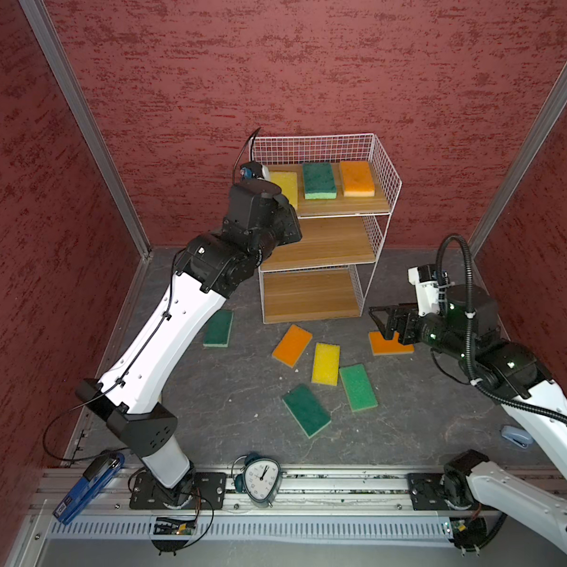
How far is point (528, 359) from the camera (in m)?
0.484
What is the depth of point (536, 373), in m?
0.476
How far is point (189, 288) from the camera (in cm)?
44.3
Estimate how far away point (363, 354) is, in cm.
97.9
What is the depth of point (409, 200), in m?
1.103
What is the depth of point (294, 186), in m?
0.757
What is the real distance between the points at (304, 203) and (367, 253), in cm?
23.2
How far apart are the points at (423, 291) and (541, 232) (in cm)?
55.2
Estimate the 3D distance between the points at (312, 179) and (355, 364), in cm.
50.9
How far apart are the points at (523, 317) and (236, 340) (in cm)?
84.7
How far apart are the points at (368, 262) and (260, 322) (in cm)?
37.9
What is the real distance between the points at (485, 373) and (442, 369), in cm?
12.8
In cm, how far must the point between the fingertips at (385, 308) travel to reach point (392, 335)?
9.0
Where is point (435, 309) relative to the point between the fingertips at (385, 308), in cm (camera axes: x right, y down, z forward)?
7.5, -0.3, -7.4
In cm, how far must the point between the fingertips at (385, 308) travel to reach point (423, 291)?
10.6
